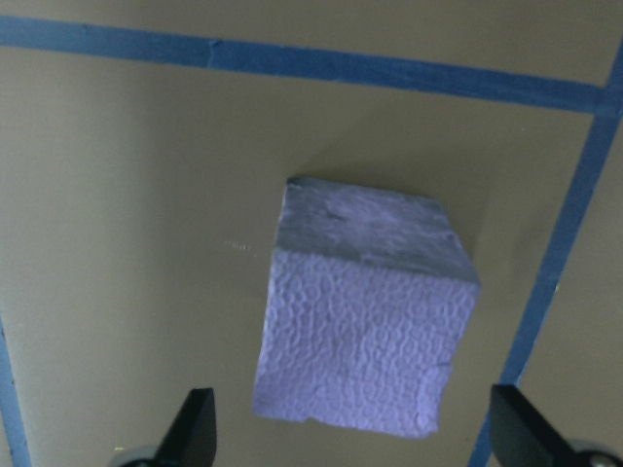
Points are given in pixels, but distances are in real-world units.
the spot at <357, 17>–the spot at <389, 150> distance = 47 mm.
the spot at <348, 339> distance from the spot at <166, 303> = 103 mm.
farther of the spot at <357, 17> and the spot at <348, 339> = The spot at <357, 17>.
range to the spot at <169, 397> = 221 mm.
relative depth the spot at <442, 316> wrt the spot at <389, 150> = -44 mm.
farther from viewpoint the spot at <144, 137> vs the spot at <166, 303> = The spot at <166, 303>.
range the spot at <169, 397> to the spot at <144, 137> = 128 mm.
